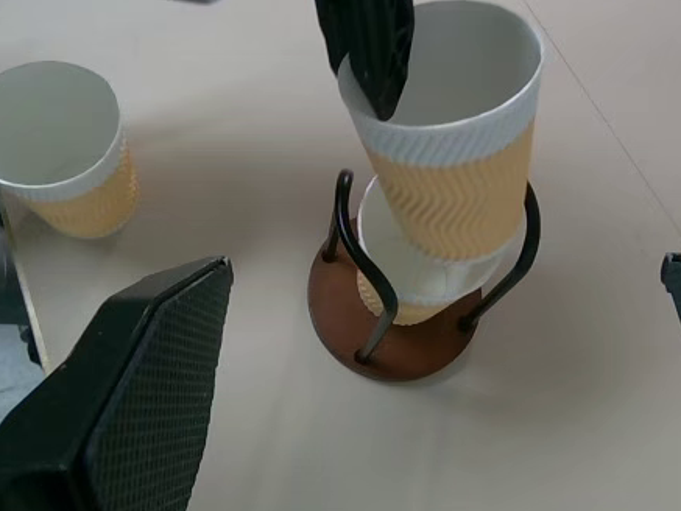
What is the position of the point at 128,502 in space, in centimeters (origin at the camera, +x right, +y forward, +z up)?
(-2.2, 6.8, -2.6)

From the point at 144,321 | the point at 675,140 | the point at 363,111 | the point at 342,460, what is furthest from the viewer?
the point at 675,140

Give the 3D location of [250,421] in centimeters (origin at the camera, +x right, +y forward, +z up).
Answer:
(-4.7, 33.7, -8.8)

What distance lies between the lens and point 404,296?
0.288m

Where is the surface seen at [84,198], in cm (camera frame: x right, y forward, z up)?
(-12.4, 30.7, 2.8)

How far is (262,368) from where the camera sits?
1.137 ft

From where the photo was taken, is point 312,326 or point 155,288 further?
point 312,326

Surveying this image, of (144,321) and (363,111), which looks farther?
(363,111)

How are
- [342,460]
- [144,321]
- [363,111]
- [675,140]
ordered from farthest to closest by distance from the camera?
1. [675,140]
2. [342,460]
3. [363,111]
4. [144,321]

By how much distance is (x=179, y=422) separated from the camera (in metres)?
0.081

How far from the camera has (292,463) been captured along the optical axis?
0.331 meters

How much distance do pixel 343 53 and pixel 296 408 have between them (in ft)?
0.676

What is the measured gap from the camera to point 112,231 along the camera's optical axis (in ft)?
1.171

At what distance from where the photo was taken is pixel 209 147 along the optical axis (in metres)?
0.386

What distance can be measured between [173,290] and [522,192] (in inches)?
7.13

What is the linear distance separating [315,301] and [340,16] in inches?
7.75

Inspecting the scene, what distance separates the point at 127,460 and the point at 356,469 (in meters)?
0.280

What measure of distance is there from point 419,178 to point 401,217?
3.7 centimetres

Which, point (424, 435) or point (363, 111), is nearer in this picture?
point (363, 111)

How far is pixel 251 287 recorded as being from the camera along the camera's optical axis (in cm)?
36.1

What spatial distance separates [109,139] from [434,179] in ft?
0.702

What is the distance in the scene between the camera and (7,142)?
31.6cm

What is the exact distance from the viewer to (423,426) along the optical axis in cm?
33.8
